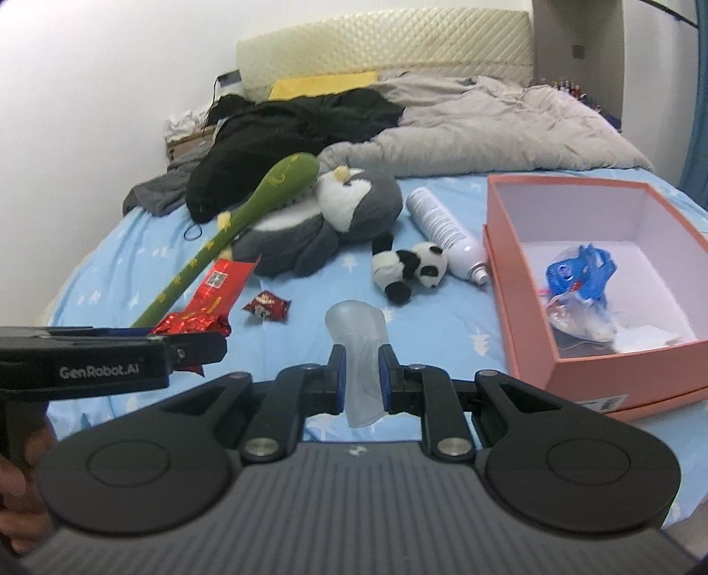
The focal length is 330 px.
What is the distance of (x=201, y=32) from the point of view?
1.55 m

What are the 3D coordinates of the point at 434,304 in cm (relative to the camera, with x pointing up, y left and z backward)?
(-4.2, -9.7, -42.3)

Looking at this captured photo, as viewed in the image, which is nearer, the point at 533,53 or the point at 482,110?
the point at 482,110

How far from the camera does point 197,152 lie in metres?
1.10

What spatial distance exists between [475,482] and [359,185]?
1.637 ft

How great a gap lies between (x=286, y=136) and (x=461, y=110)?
0.55m

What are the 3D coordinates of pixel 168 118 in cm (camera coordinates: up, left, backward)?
(93.5, 117.2, -159.7)

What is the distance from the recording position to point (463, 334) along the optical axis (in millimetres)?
376

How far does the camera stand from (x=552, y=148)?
65.3 cm

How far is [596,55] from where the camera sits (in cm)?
127.0

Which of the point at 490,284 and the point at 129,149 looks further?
the point at 129,149

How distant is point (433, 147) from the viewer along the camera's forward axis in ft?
2.22

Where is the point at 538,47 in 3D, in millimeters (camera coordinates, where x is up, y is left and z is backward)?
(1378, -1093, -1439)

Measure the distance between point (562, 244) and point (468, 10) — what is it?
5.732 ft

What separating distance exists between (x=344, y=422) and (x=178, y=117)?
203.8 cm

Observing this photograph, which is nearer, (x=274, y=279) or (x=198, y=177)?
(x=274, y=279)

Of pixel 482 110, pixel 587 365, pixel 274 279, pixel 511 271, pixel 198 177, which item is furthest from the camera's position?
pixel 482 110

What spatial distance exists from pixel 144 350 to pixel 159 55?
7.006 feet

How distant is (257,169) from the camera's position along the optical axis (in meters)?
0.68

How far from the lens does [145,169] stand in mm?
1513

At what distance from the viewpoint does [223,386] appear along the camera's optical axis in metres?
0.08

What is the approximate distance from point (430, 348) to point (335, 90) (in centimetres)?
165.2

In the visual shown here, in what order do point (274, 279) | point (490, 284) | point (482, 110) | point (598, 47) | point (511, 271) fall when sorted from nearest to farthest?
point (511, 271)
point (490, 284)
point (274, 279)
point (482, 110)
point (598, 47)
